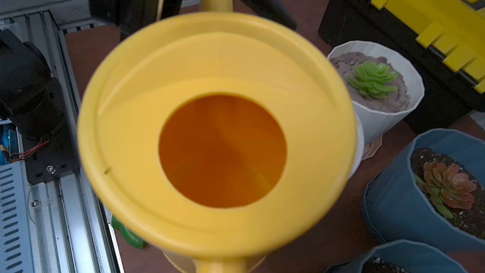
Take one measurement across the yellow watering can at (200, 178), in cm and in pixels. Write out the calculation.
True size ≈ 7.3 cm
Opposite edges: (79, 119), (305, 230)
Apparent size = √((305 - 79)² + (230 - 119)²) = 252 px
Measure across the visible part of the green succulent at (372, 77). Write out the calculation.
True size ≈ 4.4 cm
Opposite edges: (370, 96), (375, 64)
Apparent size = √((375 - 370)² + (96 - 64)²) = 32 px
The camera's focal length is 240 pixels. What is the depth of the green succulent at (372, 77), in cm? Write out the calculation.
Distance = focal length · true size / apparent size = 240 · 4.4 / 32 = 33.0 cm
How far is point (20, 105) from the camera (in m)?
0.313
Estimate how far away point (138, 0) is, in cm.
12.4
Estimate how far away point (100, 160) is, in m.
0.068
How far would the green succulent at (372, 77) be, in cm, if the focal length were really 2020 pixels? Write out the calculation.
Distance = focal length · true size / apparent size = 2020 · 4.4 / 32 = 277.8 cm
